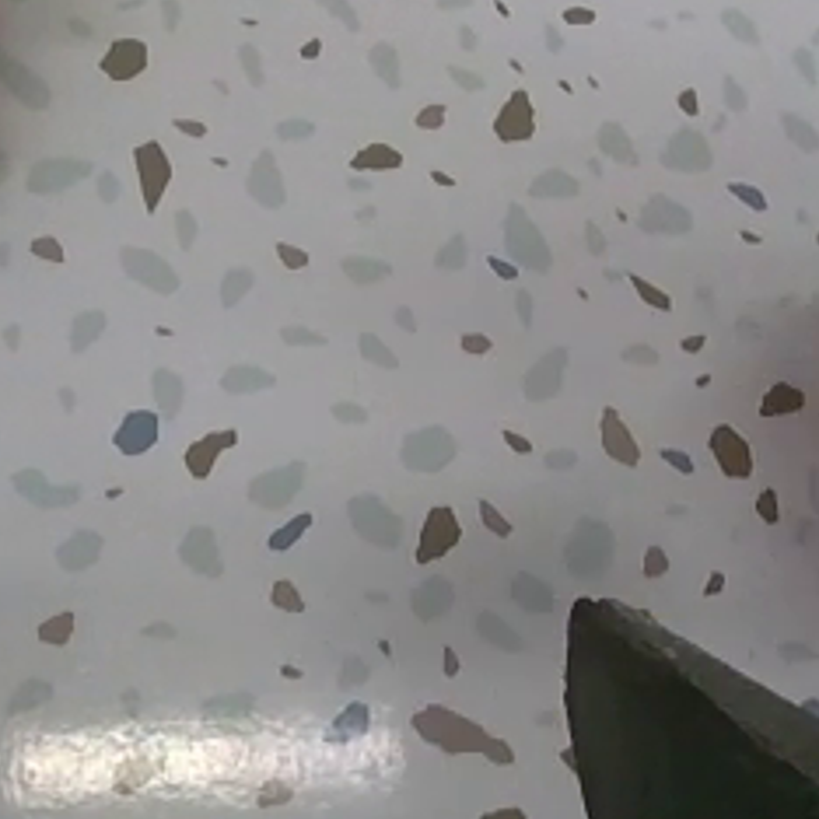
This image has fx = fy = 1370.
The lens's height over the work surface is 14.6 in.
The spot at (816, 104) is 0.0 in above the work surface.
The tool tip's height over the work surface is 8.9 in.
